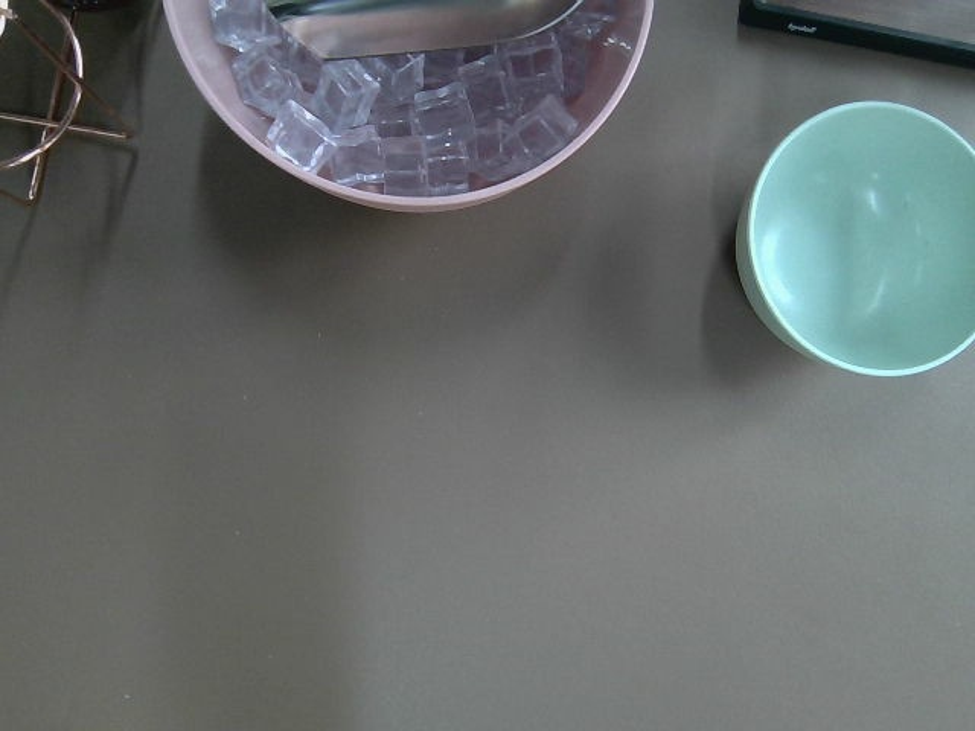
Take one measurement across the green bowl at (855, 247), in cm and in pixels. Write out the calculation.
Actual size ≈ 13.0 cm
Edge pixels: (855, 104), (855, 370)
Size in pixels = 370 - 104 = 266 px
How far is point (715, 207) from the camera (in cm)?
39.0
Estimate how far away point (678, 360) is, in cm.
38.3
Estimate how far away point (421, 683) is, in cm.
36.1
